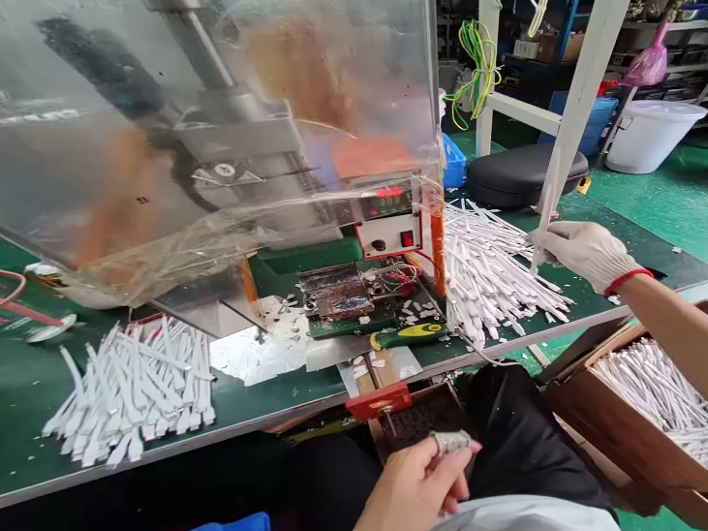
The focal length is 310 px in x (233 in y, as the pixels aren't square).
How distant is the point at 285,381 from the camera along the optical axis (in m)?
0.449

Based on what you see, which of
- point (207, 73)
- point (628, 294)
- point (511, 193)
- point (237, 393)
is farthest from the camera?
point (511, 193)

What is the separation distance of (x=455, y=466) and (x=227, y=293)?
483 mm

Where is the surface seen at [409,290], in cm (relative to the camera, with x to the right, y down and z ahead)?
(9.9, 5.7, 52.8)

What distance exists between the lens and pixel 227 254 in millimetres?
270

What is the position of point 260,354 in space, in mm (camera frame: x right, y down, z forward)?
(-132, 175, 500)

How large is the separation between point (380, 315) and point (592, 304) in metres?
0.342

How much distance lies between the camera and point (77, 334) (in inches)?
24.54

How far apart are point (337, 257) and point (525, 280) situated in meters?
0.339

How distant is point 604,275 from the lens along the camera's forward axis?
276 millimetres

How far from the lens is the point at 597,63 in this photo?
1.207ft

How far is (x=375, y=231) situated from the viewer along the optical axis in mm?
336

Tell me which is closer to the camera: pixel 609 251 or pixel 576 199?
pixel 609 251

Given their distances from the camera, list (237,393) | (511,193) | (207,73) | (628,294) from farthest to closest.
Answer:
1. (511,193)
2. (237,393)
3. (628,294)
4. (207,73)

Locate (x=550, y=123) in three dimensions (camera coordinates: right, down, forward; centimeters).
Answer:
(35.4, -34.8, 49.7)

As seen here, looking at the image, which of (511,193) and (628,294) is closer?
(628,294)

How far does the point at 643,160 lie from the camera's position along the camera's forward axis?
1751 millimetres

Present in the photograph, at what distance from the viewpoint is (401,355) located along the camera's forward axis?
0.423m

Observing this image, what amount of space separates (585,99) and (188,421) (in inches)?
31.78

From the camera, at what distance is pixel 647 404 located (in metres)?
0.456

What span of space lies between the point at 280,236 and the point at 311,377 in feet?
0.941

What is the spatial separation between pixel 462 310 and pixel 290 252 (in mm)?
267

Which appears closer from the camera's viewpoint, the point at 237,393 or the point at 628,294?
the point at 628,294
